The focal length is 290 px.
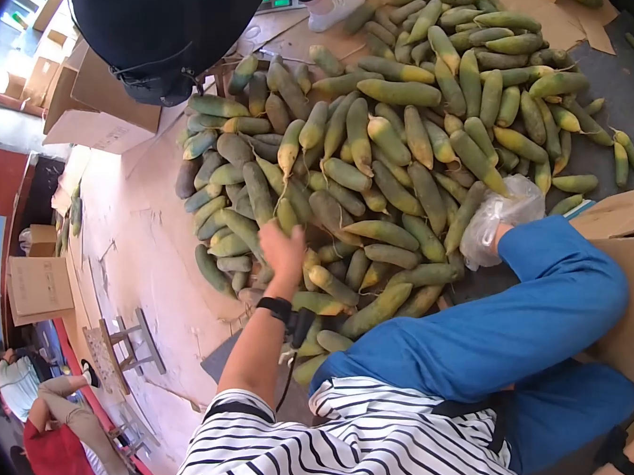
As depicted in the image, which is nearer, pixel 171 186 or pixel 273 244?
pixel 273 244

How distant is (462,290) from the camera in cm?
70.7

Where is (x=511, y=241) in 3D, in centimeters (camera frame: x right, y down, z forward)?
(35.2, 0.8, 44.6)

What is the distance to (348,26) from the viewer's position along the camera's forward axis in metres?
0.78

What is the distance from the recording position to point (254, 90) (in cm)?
83.8

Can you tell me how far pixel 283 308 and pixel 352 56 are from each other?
31.15 inches

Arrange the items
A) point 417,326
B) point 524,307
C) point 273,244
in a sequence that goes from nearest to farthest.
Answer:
1. point 524,307
2. point 417,326
3. point 273,244

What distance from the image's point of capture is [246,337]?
37.1 cm

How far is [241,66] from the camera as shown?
0.78 m

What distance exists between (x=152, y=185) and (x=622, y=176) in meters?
1.69

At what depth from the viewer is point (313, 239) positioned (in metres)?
0.79

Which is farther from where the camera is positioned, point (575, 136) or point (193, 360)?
point (193, 360)

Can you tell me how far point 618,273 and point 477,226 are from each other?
38.3 centimetres

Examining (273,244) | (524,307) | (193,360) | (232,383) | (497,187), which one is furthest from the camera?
(193,360)

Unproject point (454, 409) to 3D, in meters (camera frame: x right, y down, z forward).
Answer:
(0.162, 0.226, 0.295)

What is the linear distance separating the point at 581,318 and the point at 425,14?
2.919 ft

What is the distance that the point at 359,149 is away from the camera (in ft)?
2.19

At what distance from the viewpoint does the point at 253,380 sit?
1.094ft

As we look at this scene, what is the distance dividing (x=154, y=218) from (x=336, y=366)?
3.096 ft

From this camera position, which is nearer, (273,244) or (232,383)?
(232,383)

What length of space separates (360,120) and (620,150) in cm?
86.1

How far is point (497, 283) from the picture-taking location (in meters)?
0.64

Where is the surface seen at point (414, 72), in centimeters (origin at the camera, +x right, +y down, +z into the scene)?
(24.1, -45.0, 66.3)
